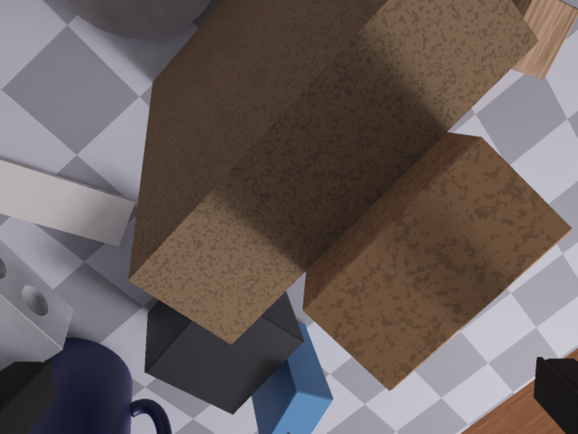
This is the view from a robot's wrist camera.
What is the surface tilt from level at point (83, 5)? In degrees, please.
0 degrees.
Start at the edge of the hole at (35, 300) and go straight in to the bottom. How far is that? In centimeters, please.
0.4 cm.
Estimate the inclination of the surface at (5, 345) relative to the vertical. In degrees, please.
90 degrees.
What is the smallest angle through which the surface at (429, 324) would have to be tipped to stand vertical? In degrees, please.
69 degrees.
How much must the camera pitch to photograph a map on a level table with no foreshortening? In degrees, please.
28 degrees.
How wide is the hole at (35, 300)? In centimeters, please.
2.1 cm.
